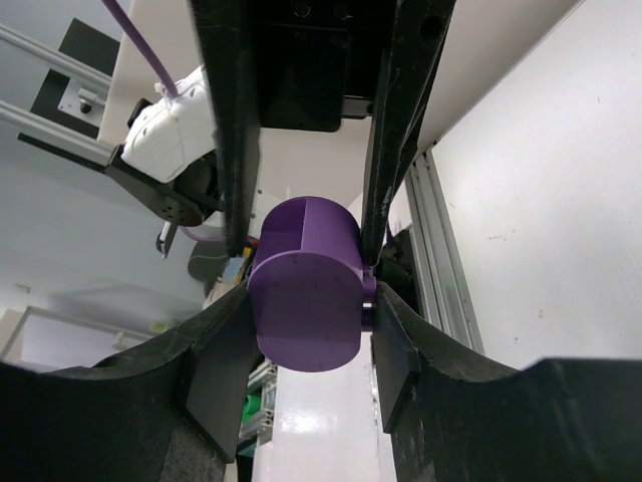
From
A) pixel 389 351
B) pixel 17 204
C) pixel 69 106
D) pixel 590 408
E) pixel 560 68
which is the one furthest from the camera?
pixel 17 204

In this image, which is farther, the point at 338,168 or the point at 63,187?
the point at 63,187

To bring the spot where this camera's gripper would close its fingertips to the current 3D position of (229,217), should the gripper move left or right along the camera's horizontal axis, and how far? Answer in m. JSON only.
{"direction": "left", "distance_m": 0.029}

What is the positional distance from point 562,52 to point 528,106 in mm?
83

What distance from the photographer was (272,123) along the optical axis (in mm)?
189

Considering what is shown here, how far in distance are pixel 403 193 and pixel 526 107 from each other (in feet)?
0.853

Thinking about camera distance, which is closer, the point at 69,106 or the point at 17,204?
the point at 69,106

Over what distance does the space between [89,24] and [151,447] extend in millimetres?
1205

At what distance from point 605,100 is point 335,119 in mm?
438

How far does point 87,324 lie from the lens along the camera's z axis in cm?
289.3

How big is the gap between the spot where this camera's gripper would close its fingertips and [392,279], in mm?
486

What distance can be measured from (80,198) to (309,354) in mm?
3217

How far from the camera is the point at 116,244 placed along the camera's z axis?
2882mm

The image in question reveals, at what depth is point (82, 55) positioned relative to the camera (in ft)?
3.043

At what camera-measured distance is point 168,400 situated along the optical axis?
0.066 metres

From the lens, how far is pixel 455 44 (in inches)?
25.68

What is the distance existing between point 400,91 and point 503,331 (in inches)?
16.28

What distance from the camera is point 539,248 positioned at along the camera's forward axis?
0.468 metres

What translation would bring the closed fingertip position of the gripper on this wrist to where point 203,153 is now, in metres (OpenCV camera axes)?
(-0.114, -0.099, 0.223)

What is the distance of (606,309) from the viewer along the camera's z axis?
37.8 centimetres

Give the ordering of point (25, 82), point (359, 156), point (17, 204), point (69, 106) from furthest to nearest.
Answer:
1. point (17, 204)
2. point (25, 82)
3. point (69, 106)
4. point (359, 156)

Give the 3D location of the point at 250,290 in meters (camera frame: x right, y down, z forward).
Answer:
(-0.026, 0.017, 0.129)

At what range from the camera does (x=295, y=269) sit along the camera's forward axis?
123 millimetres

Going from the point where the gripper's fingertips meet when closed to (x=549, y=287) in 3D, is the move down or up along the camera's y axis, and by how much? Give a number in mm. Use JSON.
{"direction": "down", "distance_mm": 36}

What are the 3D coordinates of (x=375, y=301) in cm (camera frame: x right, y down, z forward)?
(1.5, 2.1, 12.9)

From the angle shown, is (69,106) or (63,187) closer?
(69,106)

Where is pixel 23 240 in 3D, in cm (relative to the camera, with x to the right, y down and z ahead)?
(-213.4, 1.7, 270.9)
